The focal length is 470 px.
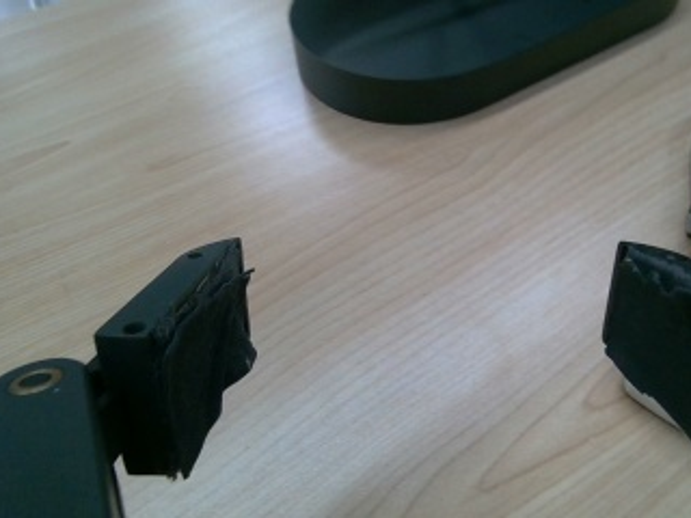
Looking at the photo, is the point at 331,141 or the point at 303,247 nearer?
the point at 303,247

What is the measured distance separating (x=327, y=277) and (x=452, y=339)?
0.203 ft

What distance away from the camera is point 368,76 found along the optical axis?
0.248 m

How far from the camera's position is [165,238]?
235 millimetres

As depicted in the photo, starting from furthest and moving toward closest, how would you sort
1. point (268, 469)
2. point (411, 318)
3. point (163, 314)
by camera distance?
point (411, 318) → point (268, 469) → point (163, 314)

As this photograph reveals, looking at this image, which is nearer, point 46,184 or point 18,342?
point 18,342

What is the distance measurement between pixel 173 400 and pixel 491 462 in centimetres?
12.5

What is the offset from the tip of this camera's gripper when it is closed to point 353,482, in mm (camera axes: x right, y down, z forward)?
(-15, 69, 48)

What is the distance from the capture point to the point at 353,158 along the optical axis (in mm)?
255

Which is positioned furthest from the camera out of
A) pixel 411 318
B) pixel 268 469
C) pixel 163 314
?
pixel 411 318

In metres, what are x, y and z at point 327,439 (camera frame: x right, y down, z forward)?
(-0.006, 0.065, 0.170)

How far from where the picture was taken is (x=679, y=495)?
0.476 ft

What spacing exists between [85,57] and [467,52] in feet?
0.879

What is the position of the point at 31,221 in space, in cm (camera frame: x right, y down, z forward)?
(-16.1, -1.9, 25.2)

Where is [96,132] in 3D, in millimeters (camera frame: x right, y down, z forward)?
(-149, -76, 291)

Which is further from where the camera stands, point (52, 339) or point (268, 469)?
point (52, 339)

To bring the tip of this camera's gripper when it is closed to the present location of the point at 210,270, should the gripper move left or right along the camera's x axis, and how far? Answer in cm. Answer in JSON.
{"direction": "left", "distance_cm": 4.2}

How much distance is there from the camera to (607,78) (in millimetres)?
274

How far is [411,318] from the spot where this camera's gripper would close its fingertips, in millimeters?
85

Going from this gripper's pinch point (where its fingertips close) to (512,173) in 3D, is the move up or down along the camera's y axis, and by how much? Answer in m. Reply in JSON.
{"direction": "up", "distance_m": 0.052}

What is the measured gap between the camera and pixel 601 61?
0.285 meters

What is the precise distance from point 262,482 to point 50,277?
0.473 ft

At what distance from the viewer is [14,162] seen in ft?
0.926

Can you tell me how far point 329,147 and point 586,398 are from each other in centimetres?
17.7

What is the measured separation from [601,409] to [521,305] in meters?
0.049

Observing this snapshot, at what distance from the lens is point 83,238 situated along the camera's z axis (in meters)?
0.241

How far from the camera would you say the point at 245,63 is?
32.0 centimetres
